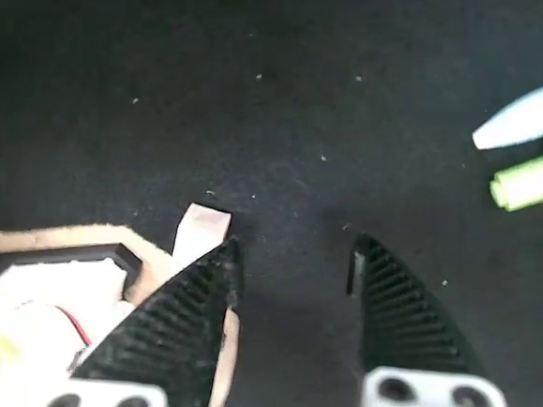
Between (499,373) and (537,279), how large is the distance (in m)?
0.05

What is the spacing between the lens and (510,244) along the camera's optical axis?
0.504 feet

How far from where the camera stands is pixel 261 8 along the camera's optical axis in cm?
12.2

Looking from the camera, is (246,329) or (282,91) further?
(246,329)

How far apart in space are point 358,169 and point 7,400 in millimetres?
171

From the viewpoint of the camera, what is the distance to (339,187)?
0.15 m

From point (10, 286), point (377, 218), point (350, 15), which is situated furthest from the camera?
point (10, 286)

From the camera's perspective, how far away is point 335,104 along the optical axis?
134mm

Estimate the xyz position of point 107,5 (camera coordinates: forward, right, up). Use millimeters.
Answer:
(126, -49, 59)

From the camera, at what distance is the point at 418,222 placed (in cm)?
15.3

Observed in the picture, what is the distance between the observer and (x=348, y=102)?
0.437ft

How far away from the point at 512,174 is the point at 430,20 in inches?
2.13

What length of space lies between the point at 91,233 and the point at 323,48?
11.8 cm

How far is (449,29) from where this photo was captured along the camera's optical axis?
0.12m

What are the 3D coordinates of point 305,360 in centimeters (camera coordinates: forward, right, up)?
(19.8, 1.6, -7.2)

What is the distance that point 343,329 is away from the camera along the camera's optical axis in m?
0.18

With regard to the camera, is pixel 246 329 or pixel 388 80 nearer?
pixel 388 80

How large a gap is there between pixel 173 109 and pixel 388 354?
0.326 ft

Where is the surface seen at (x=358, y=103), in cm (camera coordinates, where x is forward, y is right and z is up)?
(13.3, 2.7, 3.1)

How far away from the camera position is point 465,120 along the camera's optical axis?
132mm

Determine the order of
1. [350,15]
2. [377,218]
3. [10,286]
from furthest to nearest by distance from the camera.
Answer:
[10,286]
[377,218]
[350,15]

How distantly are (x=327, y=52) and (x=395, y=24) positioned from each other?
2.0cm

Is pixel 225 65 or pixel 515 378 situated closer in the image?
pixel 225 65
